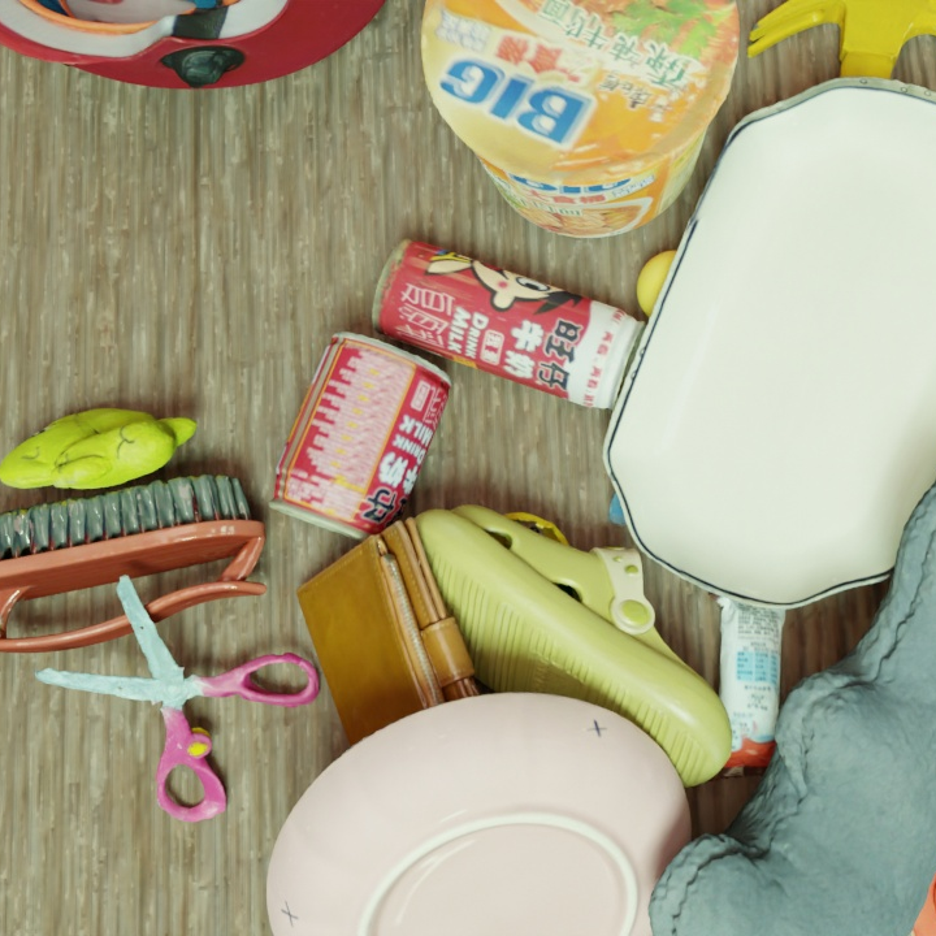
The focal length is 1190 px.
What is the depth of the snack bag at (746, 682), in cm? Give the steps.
Edge pixels: (750, 604), (755, 767)
True size: about 8.3 cm
Size in the image = sqrt((755 - 750)^2 + (767 - 604)^2) = 163 px
Distance = focal length * true size / size in the image = 1190 * 8.3 / 163 = 60.6 cm
